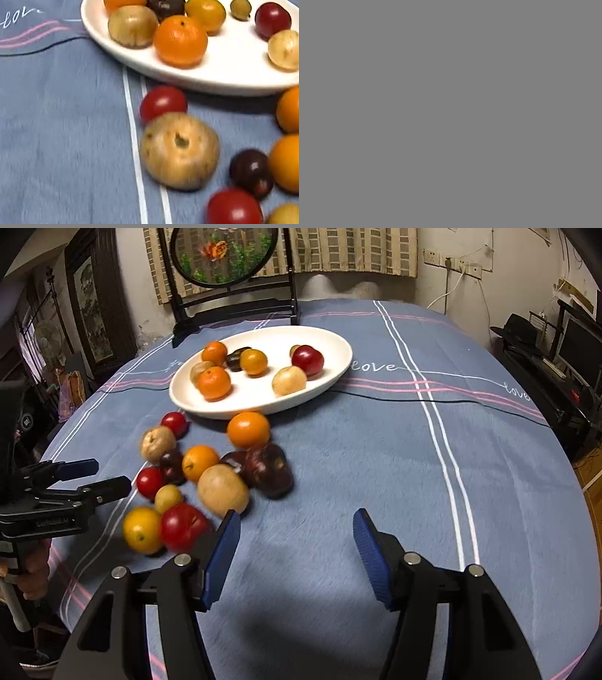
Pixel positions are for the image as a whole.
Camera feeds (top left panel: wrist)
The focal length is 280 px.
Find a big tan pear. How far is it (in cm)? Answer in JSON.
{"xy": [179, 151], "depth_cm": 14.8}
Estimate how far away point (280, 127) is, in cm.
20.0
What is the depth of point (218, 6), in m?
0.244
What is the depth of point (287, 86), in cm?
18.2
